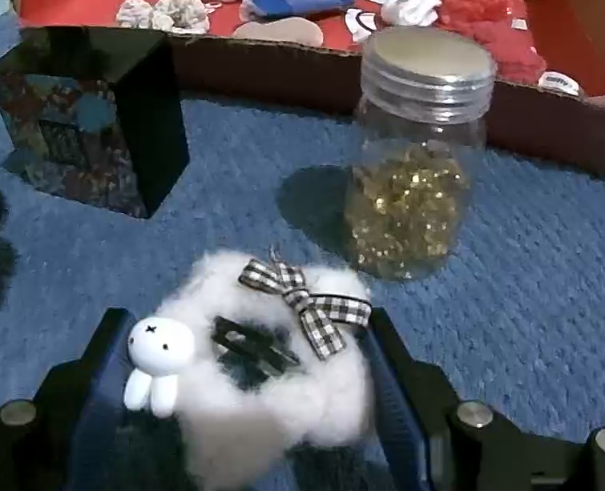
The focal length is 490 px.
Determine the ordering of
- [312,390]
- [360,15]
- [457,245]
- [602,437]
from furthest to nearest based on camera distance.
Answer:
[360,15] > [457,245] > [312,390] > [602,437]

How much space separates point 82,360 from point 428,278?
12.0 cm

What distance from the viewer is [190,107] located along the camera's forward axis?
0.24m

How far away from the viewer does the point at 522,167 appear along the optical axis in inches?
8.36

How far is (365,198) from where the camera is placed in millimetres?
157

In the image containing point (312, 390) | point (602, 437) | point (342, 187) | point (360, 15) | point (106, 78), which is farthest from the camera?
point (360, 15)

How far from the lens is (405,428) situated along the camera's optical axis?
0.269 feet

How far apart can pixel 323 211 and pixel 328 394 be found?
0.10 m

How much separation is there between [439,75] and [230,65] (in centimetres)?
13.2

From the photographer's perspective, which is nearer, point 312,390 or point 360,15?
point 312,390

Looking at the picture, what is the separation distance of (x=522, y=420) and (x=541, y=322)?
0.127 feet

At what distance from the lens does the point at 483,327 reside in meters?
0.16

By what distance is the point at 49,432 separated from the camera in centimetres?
7.3

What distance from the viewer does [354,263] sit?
0.577 feet

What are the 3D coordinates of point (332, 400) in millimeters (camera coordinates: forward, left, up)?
(100, -7, -33)

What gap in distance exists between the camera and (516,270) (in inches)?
6.83

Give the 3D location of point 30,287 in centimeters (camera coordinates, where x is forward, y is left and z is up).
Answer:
(16.4, 10.1, -1.8)

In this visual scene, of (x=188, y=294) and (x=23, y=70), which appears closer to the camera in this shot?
(x=188, y=294)

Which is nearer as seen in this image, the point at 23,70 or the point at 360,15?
the point at 23,70

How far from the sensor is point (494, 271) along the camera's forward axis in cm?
17.3

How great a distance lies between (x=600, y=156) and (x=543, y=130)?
0.03m

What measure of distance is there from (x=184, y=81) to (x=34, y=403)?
20.7 cm

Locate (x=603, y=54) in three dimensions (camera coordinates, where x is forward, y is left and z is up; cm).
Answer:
(22.1, -17.1, 9.9)
